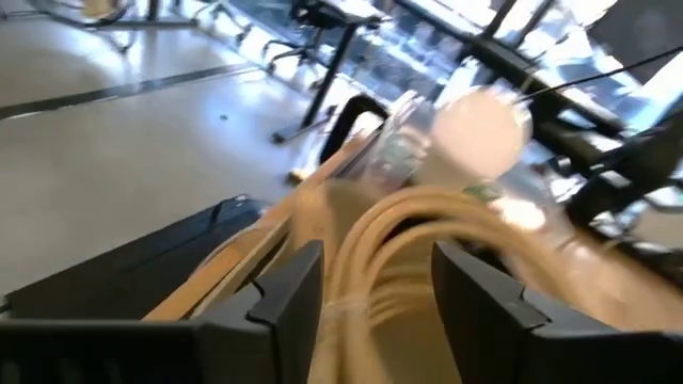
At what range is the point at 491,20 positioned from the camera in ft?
3.79

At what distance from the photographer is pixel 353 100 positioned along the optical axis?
49.4cm

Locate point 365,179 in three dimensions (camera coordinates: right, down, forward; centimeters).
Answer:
(2.0, -1.5, 33.0)

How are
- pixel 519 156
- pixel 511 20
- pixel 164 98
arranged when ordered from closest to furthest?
pixel 519 156
pixel 511 20
pixel 164 98

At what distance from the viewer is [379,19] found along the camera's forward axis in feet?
6.56

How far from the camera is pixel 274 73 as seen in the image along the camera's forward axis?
2.84m

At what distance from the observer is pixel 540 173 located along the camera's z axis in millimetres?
698

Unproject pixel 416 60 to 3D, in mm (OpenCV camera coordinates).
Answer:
(630, -1183, 3014)

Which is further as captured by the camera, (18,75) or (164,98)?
(164,98)

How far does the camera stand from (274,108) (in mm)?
2374

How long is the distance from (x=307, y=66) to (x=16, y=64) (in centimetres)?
195.3

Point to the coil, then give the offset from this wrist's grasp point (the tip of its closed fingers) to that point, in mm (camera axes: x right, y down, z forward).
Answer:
[395, 214], offset (15, -9, 62)

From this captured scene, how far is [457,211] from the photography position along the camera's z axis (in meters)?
0.19

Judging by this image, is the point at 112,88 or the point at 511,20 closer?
the point at 511,20

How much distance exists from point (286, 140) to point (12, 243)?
136.7cm

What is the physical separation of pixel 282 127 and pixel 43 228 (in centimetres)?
138.6

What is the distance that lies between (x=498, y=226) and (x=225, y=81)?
2.47m

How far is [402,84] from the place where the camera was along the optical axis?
310.0 centimetres
